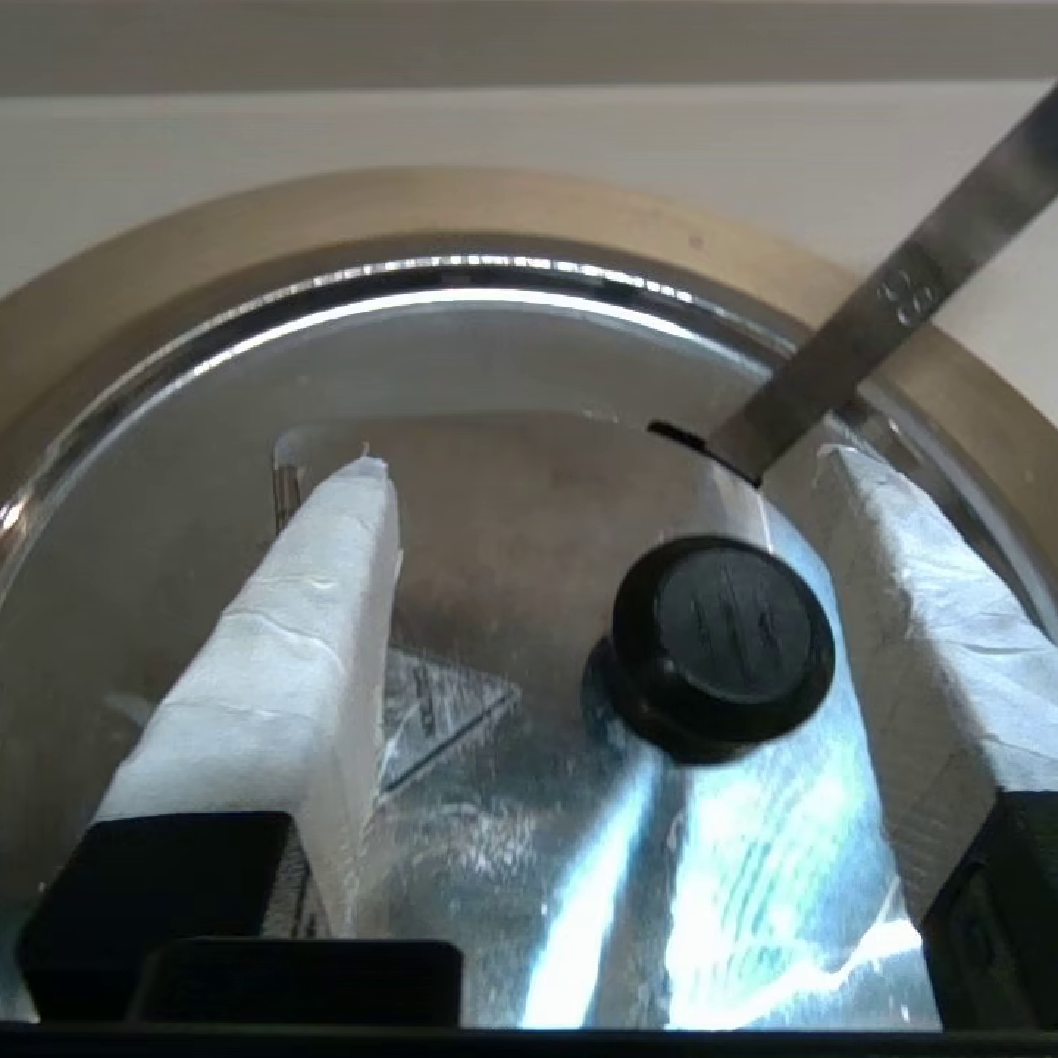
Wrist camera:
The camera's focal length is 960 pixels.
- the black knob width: 4.4 cm
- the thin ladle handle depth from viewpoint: 18.6 cm
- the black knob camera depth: 17.7 cm
